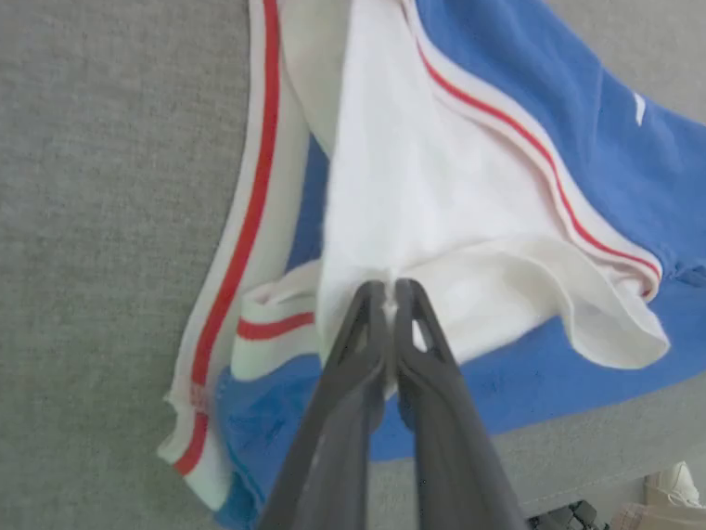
[request] How far does the white sleeve near x=431, y=186 lie from the point of view of this shot? Use millimetres.
[reply] 130 mm.
[request] Tell me if pixel x=476, y=191 is farther away than pixel x=38, y=278.
[reply] yep
[request] Give the depth of pixel x=264, y=196 relative to the camera. Use millimetres.
[reply] Maybe 133 mm.
